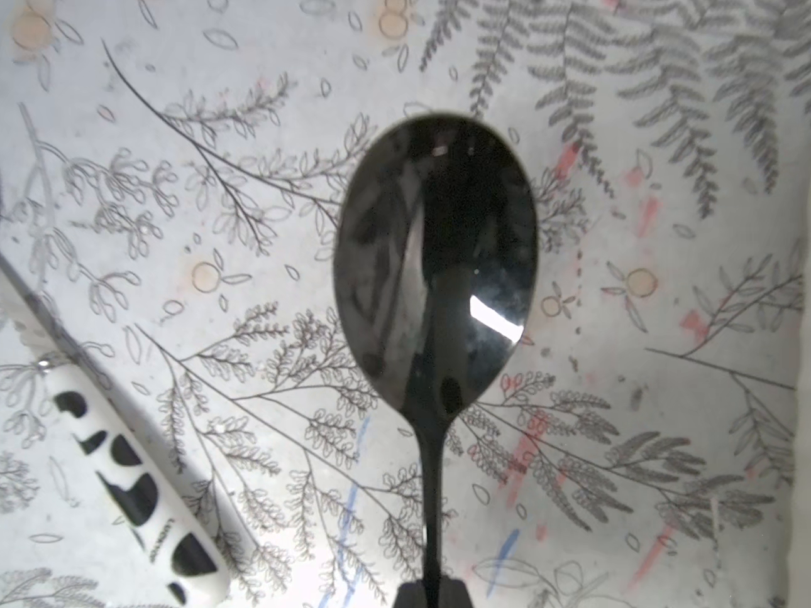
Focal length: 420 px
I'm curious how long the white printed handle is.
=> 3.2 inches
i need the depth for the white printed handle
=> 4.7 inches
